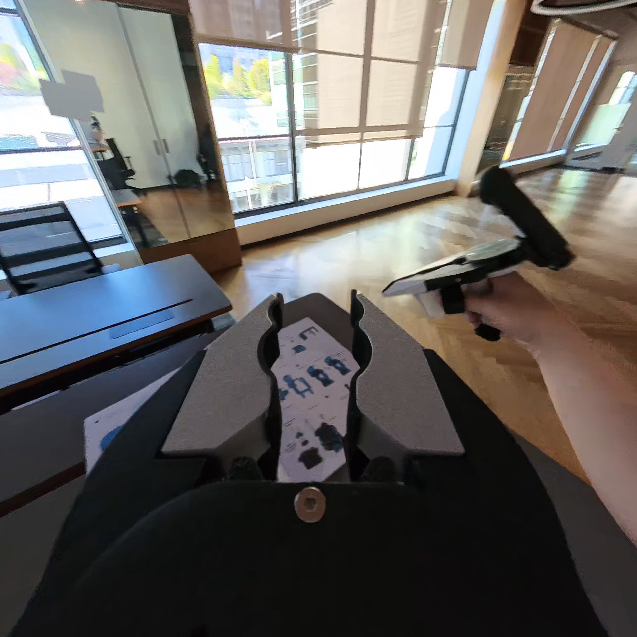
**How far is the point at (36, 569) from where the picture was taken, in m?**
0.272 meters

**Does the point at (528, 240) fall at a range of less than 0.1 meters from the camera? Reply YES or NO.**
NO

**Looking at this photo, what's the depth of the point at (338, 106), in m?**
3.553 meters

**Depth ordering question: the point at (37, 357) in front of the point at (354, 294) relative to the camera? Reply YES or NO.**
NO

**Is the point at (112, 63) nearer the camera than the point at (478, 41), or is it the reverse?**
the point at (112, 63)

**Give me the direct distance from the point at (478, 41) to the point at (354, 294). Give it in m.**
6.504 meters

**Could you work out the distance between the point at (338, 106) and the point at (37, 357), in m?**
4.123 meters

